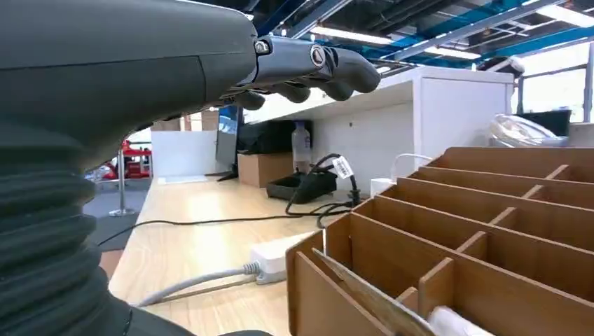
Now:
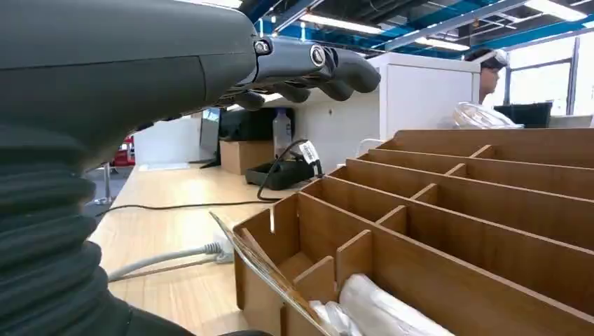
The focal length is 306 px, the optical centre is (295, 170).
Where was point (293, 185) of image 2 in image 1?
[316, 198]
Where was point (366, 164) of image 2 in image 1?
[423, 183]
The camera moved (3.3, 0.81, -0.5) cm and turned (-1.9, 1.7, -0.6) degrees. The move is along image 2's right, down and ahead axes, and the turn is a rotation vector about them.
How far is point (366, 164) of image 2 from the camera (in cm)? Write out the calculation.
Same point in image 1: (423, 183)
Lens distortion: small
With the camera's turn undone = (423, 183) rotated by (1.9, -1.7, 0.6) degrees = (412, 174)
Shift in x = 412 - 366 = 46 px
Pixels from centre = 412 - 295 = 117 px
Depth = (focal length · move right - pixels from centre · move ahead) / shift = (306 · 3.3 - 117 · (-0.5)) / 46 = (1009.8 - (-58.5)) / 46 = 1068.3 / 46 = 23.2 cm
